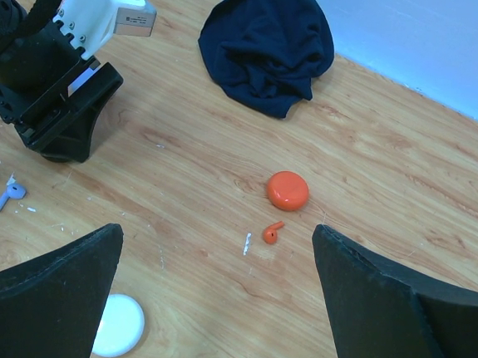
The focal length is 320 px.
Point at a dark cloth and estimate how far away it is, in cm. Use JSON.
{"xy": [264, 42], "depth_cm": 43.1}
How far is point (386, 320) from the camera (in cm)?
8.4
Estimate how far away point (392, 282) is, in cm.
8.3
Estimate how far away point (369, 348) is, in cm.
9.3
